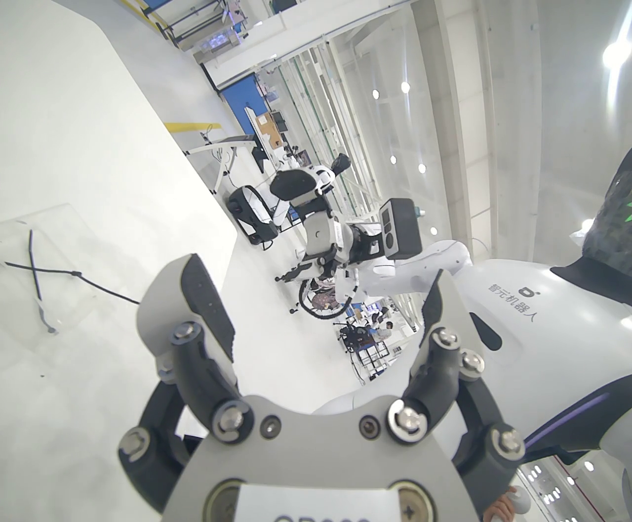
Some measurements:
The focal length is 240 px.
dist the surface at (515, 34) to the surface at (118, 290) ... 4.14 m
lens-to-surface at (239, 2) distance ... 3.79 m
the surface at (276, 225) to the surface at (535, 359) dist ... 3.10 m
